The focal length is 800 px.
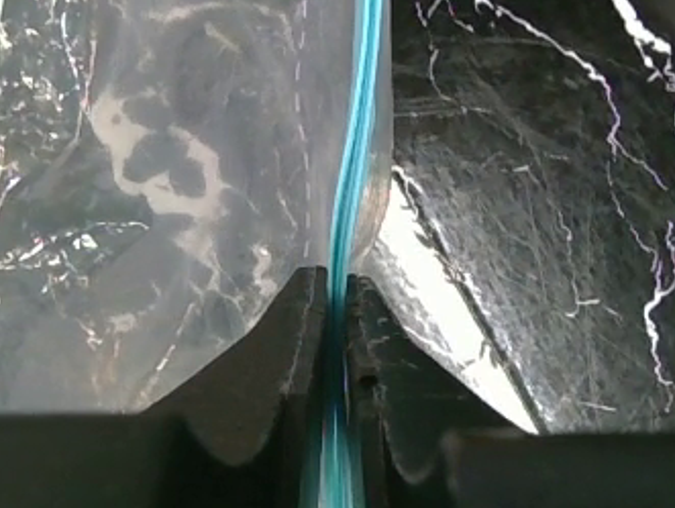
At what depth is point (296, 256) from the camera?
8.08 inches

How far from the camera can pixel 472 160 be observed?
0.680 feet

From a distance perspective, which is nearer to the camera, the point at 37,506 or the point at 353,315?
the point at 37,506

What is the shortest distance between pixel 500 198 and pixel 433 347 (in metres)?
0.043

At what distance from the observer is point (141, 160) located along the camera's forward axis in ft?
0.668

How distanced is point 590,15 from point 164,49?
0.113 metres

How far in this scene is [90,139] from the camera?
0.664 feet

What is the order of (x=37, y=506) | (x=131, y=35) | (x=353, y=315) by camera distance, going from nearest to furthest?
(x=37, y=506), (x=353, y=315), (x=131, y=35)

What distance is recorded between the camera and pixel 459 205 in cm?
20.8

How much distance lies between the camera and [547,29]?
0.679 feet

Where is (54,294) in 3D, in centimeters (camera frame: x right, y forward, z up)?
(-7.2, 20.4, -1.0)

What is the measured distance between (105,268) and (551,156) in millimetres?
119

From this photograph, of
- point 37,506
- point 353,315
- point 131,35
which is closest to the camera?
point 37,506

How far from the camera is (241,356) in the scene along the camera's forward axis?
0.108 meters

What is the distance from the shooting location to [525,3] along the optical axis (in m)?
0.207

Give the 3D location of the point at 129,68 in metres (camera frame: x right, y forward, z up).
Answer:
(-0.053, 0.202, 0.048)

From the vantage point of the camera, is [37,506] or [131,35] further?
[131,35]

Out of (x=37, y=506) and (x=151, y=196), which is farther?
(x=151, y=196)

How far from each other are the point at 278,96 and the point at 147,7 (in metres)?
0.041

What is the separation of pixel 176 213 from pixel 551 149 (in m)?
0.099

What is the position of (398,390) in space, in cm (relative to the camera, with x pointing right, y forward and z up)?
(0.7, 9.7, -1.6)

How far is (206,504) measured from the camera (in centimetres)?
5.0

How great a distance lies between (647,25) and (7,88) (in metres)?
0.168
